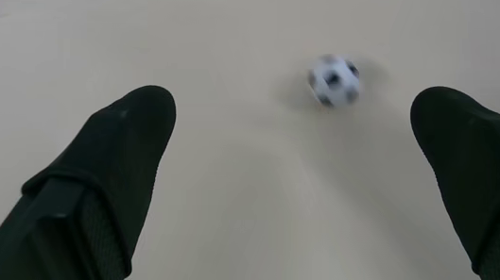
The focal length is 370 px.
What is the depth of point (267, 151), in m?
0.150
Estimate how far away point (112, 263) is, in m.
0.067
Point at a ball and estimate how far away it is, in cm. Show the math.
Location: (335, 81)
Edge pixels: (308, 81), (359, 81)
Span in the image = 359 - 308 = 51 px
Real span ≈ 2.3 cm
Depth = focal length × real span / span in the image = 370 × 2.3 / 51 = 16.7 cm
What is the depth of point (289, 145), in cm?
15.1
